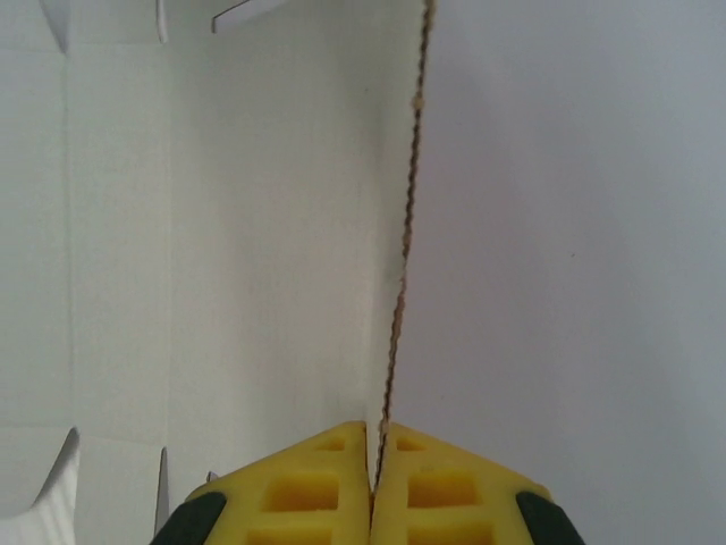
Calculate the distance from pixel column 16, row 368 to pixel column 321, row 492. I need it in inches. Format: JSON Answer: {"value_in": 7.6}
From the camera, how far is pixel column 642, row 116? I need it in inches. Format: JSON Answer: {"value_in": 10.4}
Work out how far pixel column 475, row 323 is from the camera's viewpoint. I need it in inches. Format: JSON Answer: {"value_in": 8.7}
Between pixel column 321, row 492 and pixel column 107, row 72, how much farther out is the latter? I need it in inches. Format: JSON Answer: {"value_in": 5.1}
Does the camera see pixel column 514, row 479 at a greater distance than pixel column 487, row 299? Format: JSON Answer: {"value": false}
